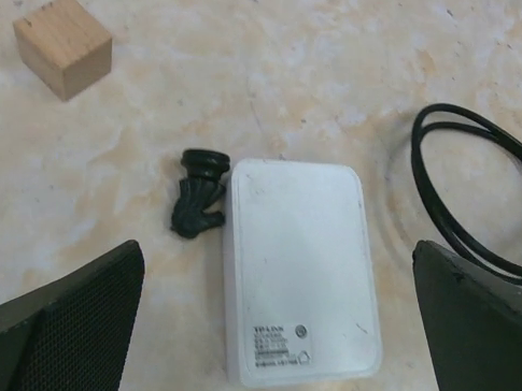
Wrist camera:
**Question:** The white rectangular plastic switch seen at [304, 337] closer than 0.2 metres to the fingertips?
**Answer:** Yep

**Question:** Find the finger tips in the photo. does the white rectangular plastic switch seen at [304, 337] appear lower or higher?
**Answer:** Lower

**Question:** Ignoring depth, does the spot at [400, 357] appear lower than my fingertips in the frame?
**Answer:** Yep

